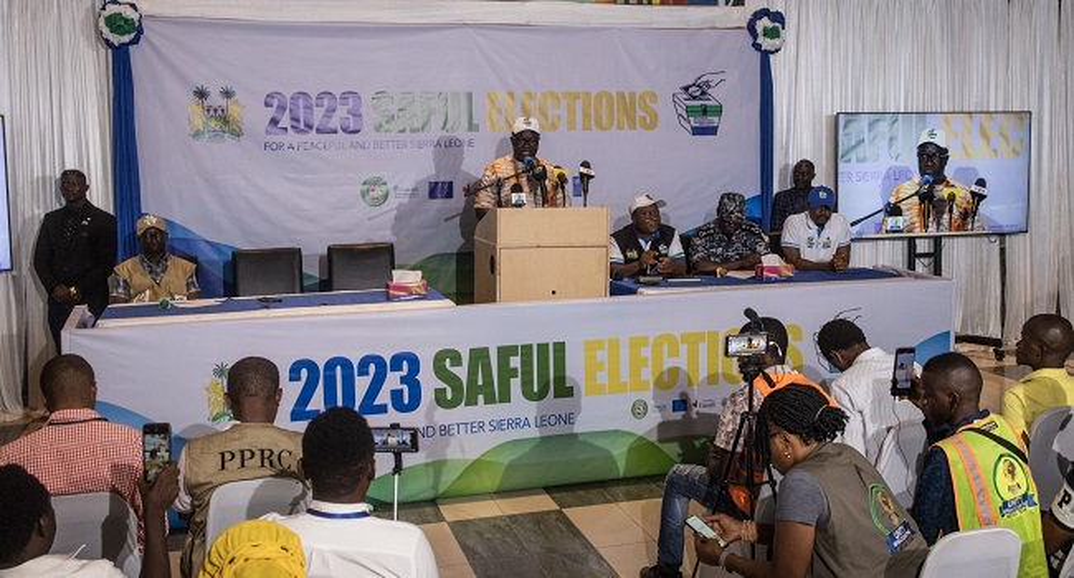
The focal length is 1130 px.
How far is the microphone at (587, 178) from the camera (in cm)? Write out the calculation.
Opposite edges: (581, 161), (587, 195)
Actual size across the line of sight ≈ 21.5 cm
Size in the image = √((587 - 581)² + (195 - 161)²) = 35 px
Distance = focal length × actual size / size in the image = 1130 × 21.5 / 35 = 694.1 cm
